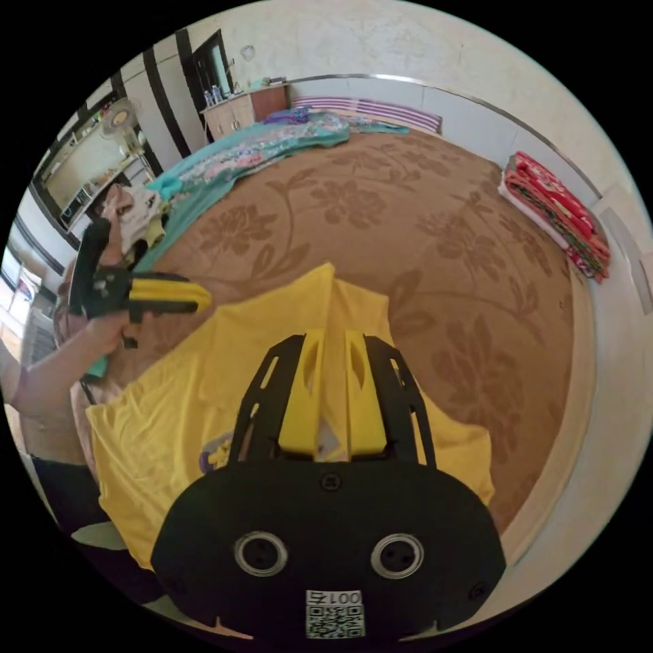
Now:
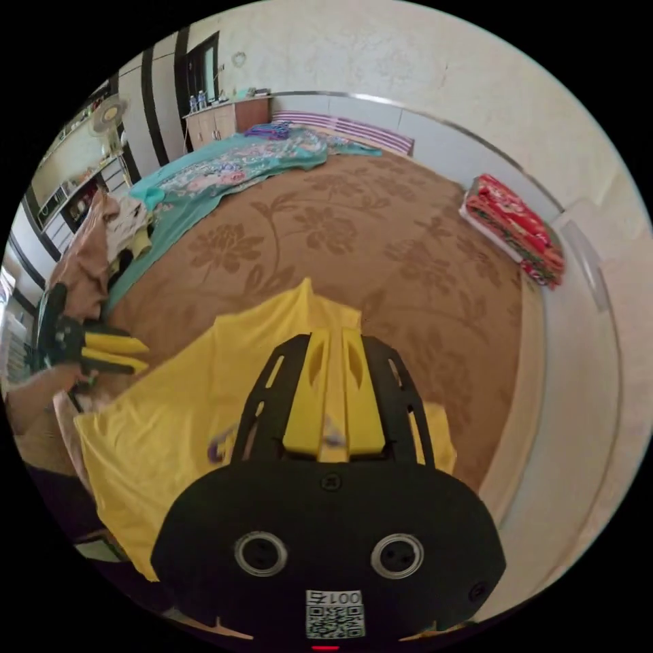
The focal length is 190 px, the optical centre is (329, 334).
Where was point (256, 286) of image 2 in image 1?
[265, 268]
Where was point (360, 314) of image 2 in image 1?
[387, 301]
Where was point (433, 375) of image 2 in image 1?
[478, 381]
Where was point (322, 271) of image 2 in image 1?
[342, 249]
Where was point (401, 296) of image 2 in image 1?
[441, 278]
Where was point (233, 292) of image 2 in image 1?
[240, 276]
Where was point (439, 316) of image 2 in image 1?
[486, 305]
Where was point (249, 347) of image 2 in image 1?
[250, 338]
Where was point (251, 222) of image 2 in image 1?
[264, 202]
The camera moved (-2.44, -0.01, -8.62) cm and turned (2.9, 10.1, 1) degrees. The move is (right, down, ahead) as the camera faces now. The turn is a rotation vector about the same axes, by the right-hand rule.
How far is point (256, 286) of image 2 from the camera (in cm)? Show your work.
Match in image 1: (265, 268)
Lens distortion: small
Without the rotation = (265, 268) rotated by (-2.9, -10.1, -1) degrees = (225, 275)
Shift in x = 225 - 256 = -31 px
Pixels from centre = 225 - 329 = -104 px
Depth = (focal length · move right - pixels from centre · move ahead) / shift = (190 · (-2.44) - (-104) · (-8.62)) / (-31) = (-463.6 - 896.48) / (-31) = -1360.08 / (-31) = 43.9 cm
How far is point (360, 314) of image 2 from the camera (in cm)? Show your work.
Match in image 1: (387, 301)
Lens distortion: small
Without the rotation = (387, 301) rotated by (-2.9, -10.1, -1) degrees = (351, 311)
Shift in x = 351 - 360 = -9 px, too small to triangulate
Depth by eye ≈ 41.9 cm
